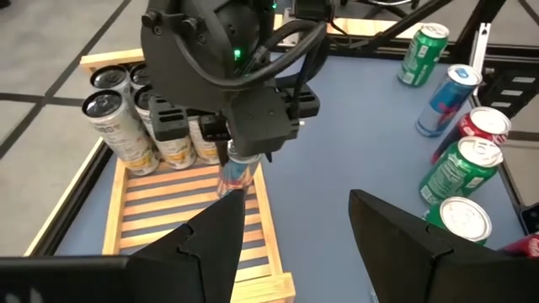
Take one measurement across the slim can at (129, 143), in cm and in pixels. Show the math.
Physical span ≈ 15.5 cm
Edge pixels: (95, 93), (149, 172)
Span in the image = √((149 - 95)² + (172 - 93)²) = 96 px
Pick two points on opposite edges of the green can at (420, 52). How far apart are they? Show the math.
Physical span ≈ 6.4 cm
Edge pixels: (409, 47), (437, 61)
Span in the image = √((437 - 409)² + (61 - 47)²) = 31 px
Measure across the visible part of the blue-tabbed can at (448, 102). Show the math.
Physical span ≈ 4.9 cm
Edge pixels: (435, 92), (458, 109)
Span in the image = √((458 - 435)² + (109 - 92)²) = 29 px
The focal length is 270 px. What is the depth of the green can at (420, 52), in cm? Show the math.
Depth = focal length × physical span / span in the image = 270 × 6.4 / 31 = 55.7 cm
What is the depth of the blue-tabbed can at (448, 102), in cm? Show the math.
Depth = focal length × physical span / span in the image = 270 × 4.9 / 29 = 45.6 cm
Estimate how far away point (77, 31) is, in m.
2.358
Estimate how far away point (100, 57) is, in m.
0.426
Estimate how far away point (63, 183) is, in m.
1.466
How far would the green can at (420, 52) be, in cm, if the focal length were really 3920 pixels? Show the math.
Depth = focal length × physical span / span in the image = 3920 × 6.4 / 31 = 809.3 cm
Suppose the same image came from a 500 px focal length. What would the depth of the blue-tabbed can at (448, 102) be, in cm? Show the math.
Depth = focal length × physical span / span in the image = 500 × 4.9 / 29 = 84.5 cm
